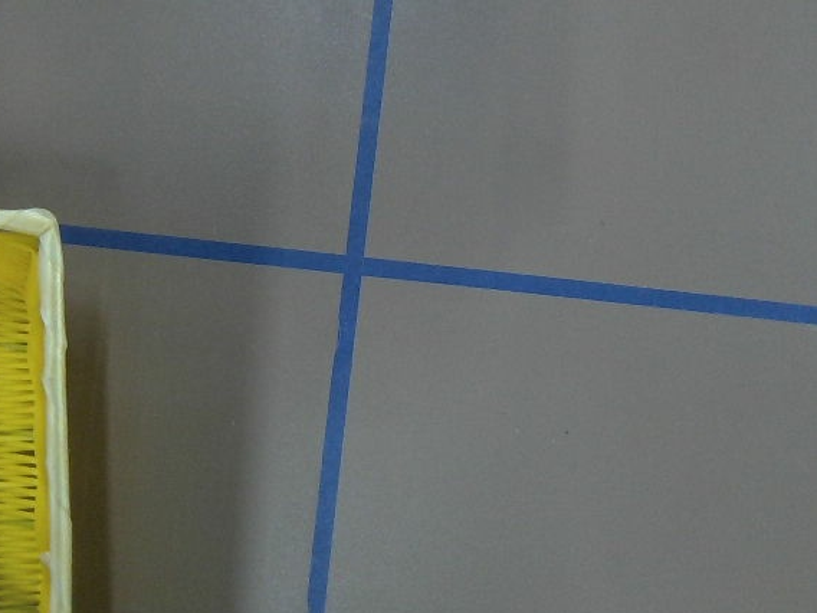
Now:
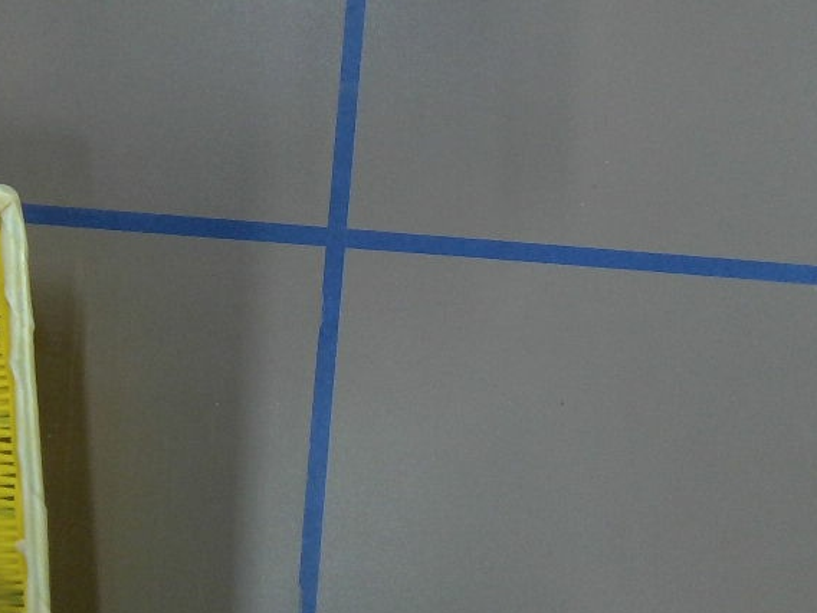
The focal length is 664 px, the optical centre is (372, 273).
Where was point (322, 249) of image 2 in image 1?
[340, 276]
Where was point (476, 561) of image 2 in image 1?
[479, 584]
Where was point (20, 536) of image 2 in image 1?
[43, 547]
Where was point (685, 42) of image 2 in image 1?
[692, 88]
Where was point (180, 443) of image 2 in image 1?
[195, 461]
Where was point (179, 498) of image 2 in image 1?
[192, 514]
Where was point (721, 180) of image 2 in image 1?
[724, 221]
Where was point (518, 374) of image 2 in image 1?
[525, 403]
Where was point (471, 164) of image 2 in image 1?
[484, 199]
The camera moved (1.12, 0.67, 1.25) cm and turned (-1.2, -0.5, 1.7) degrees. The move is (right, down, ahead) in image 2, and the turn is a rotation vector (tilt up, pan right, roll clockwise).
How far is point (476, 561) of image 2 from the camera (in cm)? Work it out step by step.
Match in image 1: (479, 584)
Lens distortion: small
With the camera's turn undone = (479, 584) rotated by (1.2, 0.5, -1.7) degrees = (493, 564)
Disparity in x = 493 - 476 = 17 px
Pixels from centre = 493 - 372 = 121 px
Depth = (focal length · move right - pixels from centre · move ahead) / disparity = (664 · 1.12 - 121 · 1.25) / 17 = (743.68 - 151.25) / 17 = 592.43 / 17 = 34.8 cm
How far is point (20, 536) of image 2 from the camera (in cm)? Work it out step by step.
Match in image 1: (43, 547)
Lens distortion: small
With the camera's turn undone = (43, 547) rotated by (1.2, 0.5, -1.7) degrees = (61, 539)
Disparity in x = 61 - 20 = 41 px
Pixels from centre = 61 - 372 = -311 px
Depth = (focal length · move right - pixels from centre · move ahead) / disparity = (664 · 1.12 - (-311) · 1.25) / 41 = (743.68 - (-388.75)) / 41 = 1132.43 / 41 = 27.6 cm
